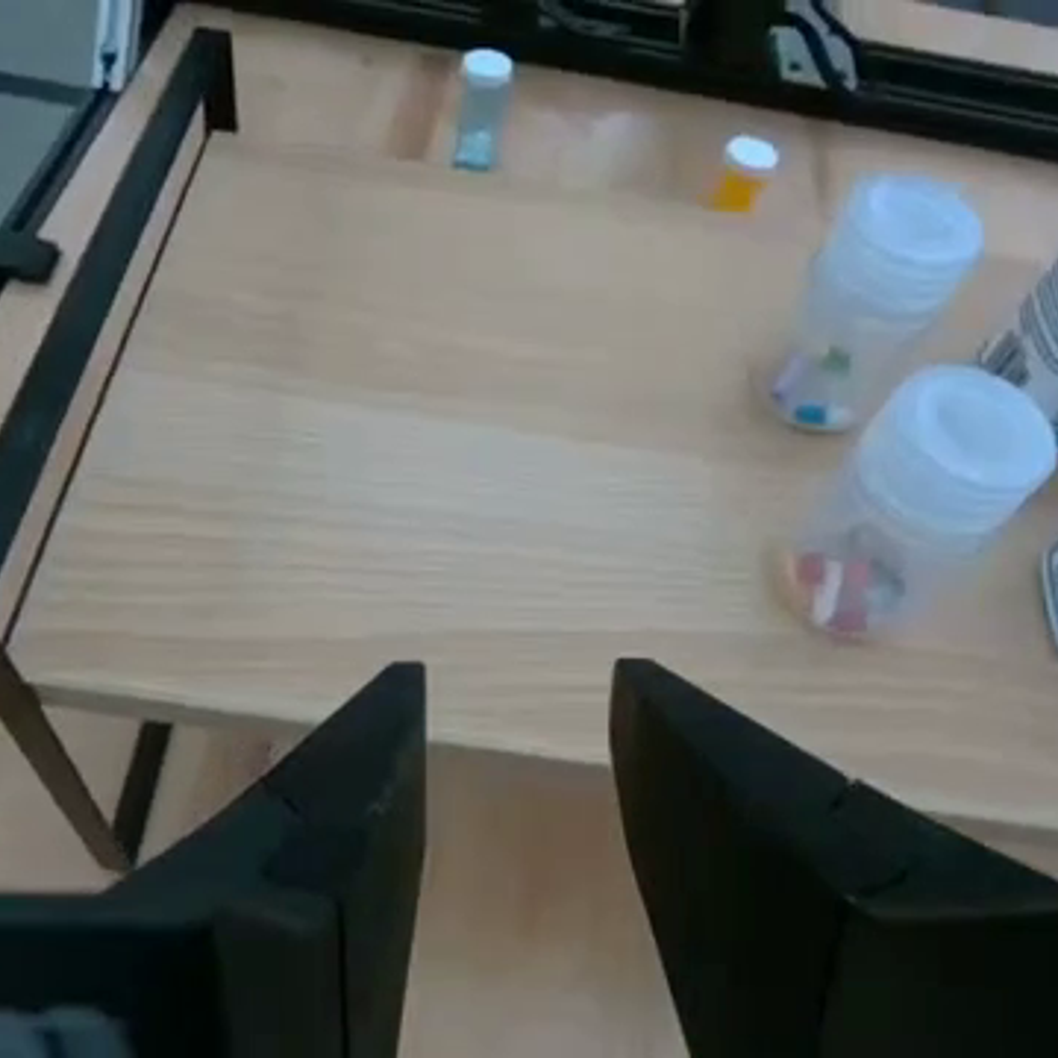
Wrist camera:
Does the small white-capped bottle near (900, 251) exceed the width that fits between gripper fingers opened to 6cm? No.
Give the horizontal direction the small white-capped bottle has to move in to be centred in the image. Left.
